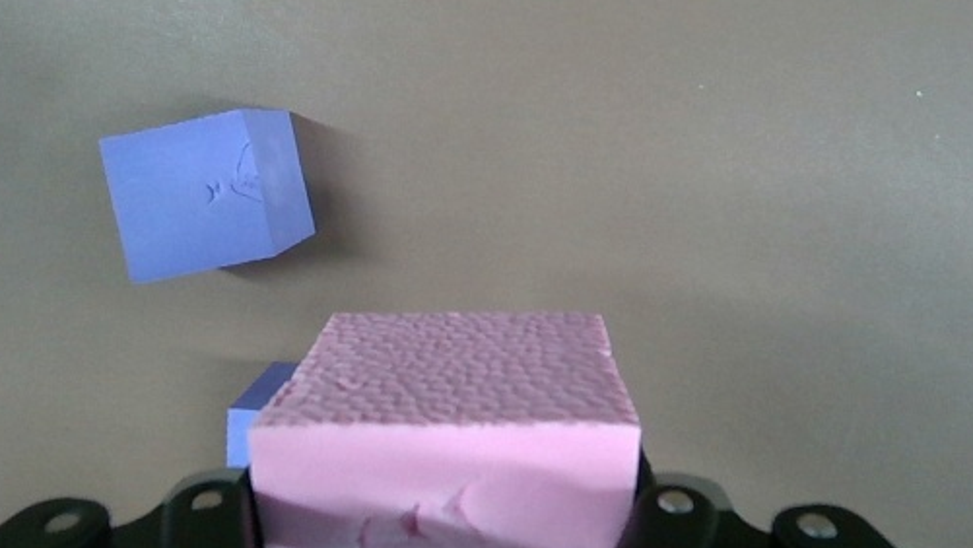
**Question:** If a photographer sorted just the pink block at (447, 457) and the purple block at (210, 189) into near and far layers, would the pink block at (447, 457) go in the background or the foreground?
**Answer:** The foreground

**Question:** From which side should air be blown at the purple block at (210, 189) to move it away from the photo's middle, left or right?
**Answer:** Right

**Question:** Were both items moved onto the same ray from the camera without changing their distances, which would be the occluded one, the pink block at (447, 457) or the purple block at (210, 189)?
**Answer:** The purple block

**Question:** Of the two sideways gaps around the purple block at (210, 189), is the gap to the left border the smaller one?
**Answer:** Yes

